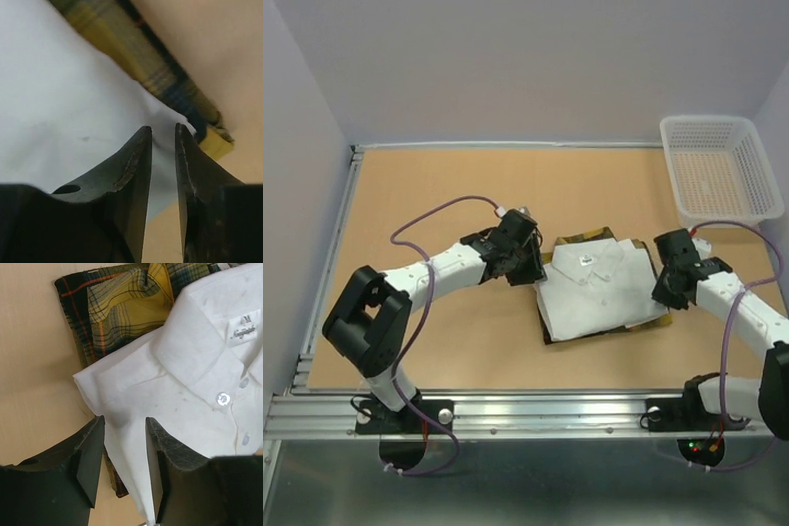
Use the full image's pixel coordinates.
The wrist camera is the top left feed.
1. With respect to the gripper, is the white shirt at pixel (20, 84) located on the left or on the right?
left
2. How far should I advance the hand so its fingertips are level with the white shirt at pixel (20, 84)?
2 centimeters
